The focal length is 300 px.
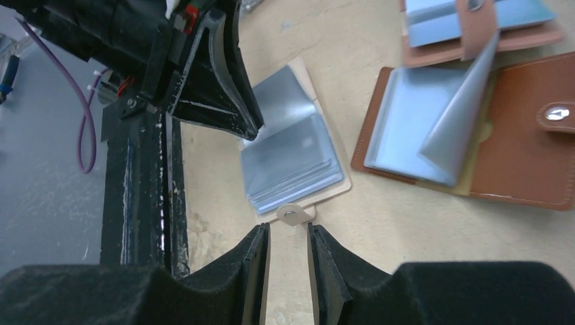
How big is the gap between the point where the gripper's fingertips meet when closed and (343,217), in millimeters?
130

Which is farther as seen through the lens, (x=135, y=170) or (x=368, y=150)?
(x=135, y=170)

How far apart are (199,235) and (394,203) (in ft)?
0.71

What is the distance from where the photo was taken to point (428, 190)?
242 mm

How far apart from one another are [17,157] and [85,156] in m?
0.24

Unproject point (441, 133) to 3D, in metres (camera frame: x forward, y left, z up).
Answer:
(0.195, -0.099, 0.021)

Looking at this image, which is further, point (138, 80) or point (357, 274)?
point (138, 80)

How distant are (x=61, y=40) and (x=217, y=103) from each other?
27.4cm

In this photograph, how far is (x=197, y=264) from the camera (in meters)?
0.33

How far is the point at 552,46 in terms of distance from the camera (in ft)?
0.74

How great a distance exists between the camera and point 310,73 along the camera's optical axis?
33.1cm

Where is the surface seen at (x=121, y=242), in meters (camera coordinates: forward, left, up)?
(0.379, 0.222, -0.100)

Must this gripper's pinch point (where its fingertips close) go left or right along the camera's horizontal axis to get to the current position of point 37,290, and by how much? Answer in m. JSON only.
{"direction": "left", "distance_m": 0.026}

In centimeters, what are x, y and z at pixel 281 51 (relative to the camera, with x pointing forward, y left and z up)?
(35.9, 1.4, 14.0)

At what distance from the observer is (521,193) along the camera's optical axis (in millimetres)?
189

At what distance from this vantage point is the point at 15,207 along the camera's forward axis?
531 mm

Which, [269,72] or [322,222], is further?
[269,72]

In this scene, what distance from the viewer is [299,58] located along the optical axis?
13.37 inches

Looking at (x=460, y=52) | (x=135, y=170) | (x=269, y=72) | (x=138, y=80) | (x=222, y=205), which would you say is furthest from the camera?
(x=138, y=80)

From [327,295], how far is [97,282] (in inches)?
2.31

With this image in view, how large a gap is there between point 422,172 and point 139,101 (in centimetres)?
41.0

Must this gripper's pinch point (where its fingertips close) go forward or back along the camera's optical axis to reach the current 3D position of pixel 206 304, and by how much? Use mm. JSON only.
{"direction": "back", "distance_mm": 100}

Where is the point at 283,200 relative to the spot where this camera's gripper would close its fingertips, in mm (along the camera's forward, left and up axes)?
(137, 7, 3)

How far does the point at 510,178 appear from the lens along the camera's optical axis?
196 millimetres

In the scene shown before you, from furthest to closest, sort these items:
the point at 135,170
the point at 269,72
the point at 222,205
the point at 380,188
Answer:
1. the point at 135,170
2. the point at 269,72
3. the point at 222,205
4. the point at 380,188

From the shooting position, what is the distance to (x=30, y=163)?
1.817ft

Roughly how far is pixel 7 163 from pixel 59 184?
0.23 meters
